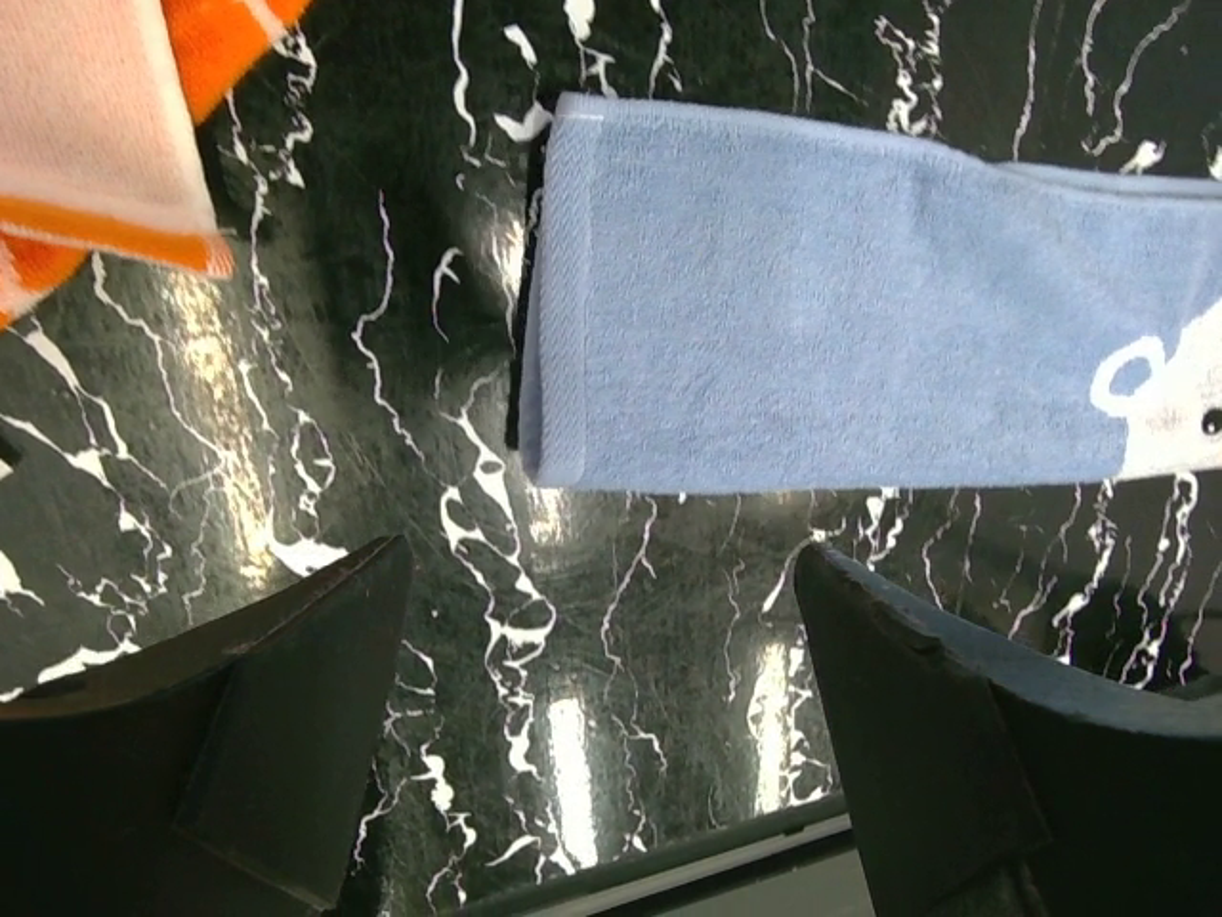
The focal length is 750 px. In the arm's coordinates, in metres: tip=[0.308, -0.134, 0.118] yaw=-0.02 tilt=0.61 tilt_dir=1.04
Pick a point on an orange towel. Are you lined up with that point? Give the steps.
Orange towel: pixel (115, 136)
Where the gripper would land if lowered straight down: (501, 418)
Gap right in the picture ≈ -0.093 m
Gap up in the picture ≈ 0.081 m
Picture right, in the arm's axes = (cos(yaw), sin(yaw)) = (cos(-0.02), sin(-0.02)) = (1.000, -0.020)
Picture up, in the arm's axes = (-sin(yaw), cos(yaw)) = (0.020, 1.000)
Move = gap right · picture right + gap up · picture up = -0.093 · (1.000, -0.020) + 0.081 · (0.020, 1.000) = (-0.091, 0.083) m
Goal = tip + move = (0.308, -0.134) + (-0.091, 0.083) = (0.217, -0.051) m
Length of the move = √((-0.091)² + 0.083²) = 0.123 m
Lined up (within 0.02 m)? 0.123 ≥ 0.02, so no
